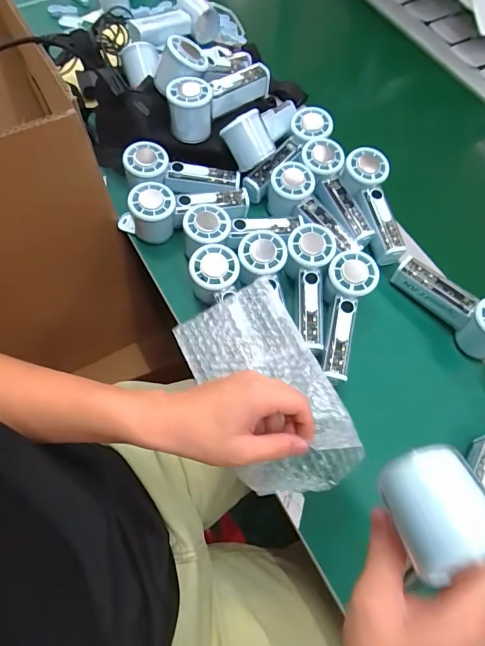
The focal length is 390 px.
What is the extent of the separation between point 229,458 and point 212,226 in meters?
0.275

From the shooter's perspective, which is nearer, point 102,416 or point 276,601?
point 102,416

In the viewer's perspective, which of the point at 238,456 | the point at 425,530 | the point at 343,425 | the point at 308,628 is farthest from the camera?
the point at 308,628

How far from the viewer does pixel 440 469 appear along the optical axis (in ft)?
0.745

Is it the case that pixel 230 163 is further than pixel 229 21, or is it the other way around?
pixel 229 21

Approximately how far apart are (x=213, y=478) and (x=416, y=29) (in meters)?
0.889

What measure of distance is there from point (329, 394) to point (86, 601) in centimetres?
25.9

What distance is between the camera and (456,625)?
0.215 m

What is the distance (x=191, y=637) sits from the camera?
1.271ft

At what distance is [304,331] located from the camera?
452 mm

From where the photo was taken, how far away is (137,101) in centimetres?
51.6

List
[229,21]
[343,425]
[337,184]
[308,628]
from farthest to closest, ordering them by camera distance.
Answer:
1. [229,21]
2. [337,184]
3. [308,628]
4. [343,425]

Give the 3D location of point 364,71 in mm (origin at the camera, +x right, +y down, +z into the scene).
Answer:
(285, -591, 919)

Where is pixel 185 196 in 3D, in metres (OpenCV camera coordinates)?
(-0.072, -0.161, 0.499)

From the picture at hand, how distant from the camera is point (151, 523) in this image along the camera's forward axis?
0.403 meters

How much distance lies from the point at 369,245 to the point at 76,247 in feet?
1.281

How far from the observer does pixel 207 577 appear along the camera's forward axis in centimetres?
43.9

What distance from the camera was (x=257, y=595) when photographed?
47.4 cm

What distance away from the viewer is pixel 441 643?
8.36 inches

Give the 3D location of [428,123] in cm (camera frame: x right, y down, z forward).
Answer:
(40.2, -43.2, 84.6)

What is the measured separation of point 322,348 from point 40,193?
1.184ft

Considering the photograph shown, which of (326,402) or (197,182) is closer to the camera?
(326,402)

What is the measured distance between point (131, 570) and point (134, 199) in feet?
1.321
